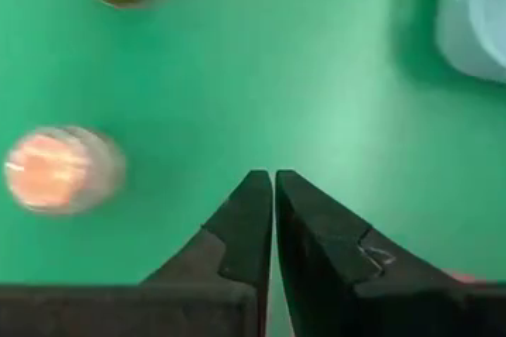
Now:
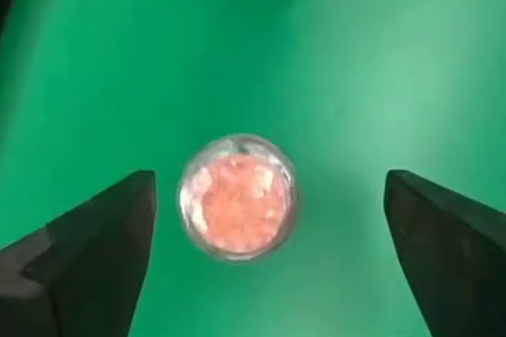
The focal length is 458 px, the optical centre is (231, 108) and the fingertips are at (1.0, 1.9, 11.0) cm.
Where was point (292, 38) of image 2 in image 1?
[129, 52]
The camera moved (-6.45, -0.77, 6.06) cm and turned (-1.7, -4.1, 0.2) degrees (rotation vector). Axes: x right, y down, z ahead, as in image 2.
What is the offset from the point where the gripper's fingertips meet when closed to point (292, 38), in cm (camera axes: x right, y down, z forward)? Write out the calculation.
Match in image 1: (129, 52)
Lens distortion: small
With the camera's turn undone = (129, 52) rotated by (1.7, 4.1, -0.2) degrees = (162, 39)
Parallax in x = 162 - 292 = -130 px
Pixels from centre = 162 - 231 = -69 px
Depth = (focal length * move right - pixels from centre * move ahead) / parallax = (458 * (-6.45) - (-69) * 6.06) / (-130) = (-2954.1 - (-418.14)) / (-130) = -2535.96 / (-130) = 19.5 cm
Right of the camera = (x - centre x) * depth / focal length = (292 - 231) * 19.5 / 458 = 2.6 cm
Down from the camera = (y - centre y) * depth / focal length = (38 - 108) * 19.5 / 458 = -3.0 cm
Offset = (right, down, depth) - fingertips = (2.6, -3.0, 19.5) - (1.0, 1.9, 11.0) = (1.6, -4.9, 8.5) cm
If I closed now, would that point be between the fingertips? no
